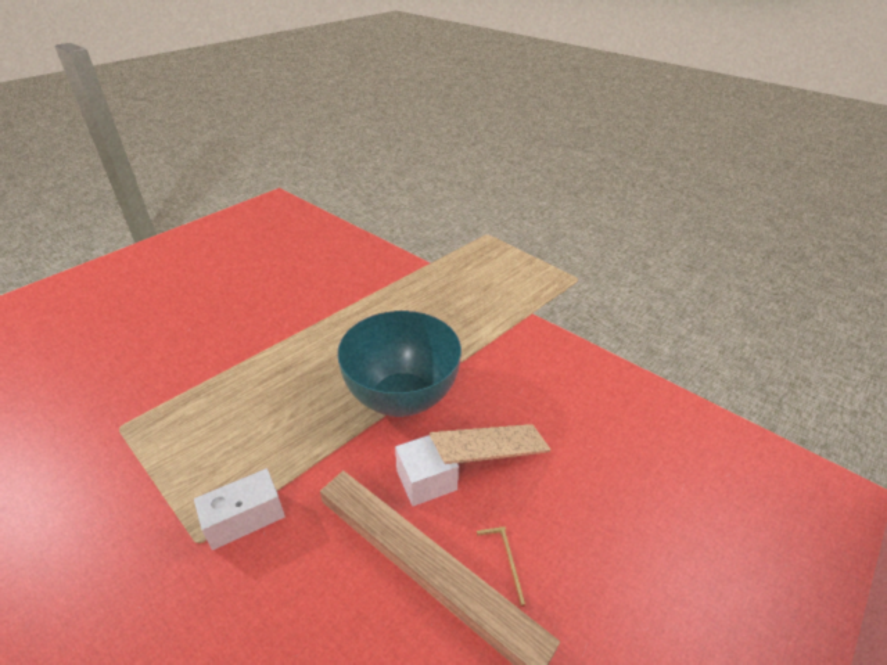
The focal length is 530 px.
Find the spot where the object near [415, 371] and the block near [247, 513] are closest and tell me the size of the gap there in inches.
4.8
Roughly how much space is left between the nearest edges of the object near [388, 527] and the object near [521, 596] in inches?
0.4
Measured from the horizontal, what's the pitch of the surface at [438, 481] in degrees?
89
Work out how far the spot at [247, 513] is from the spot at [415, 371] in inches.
10.9
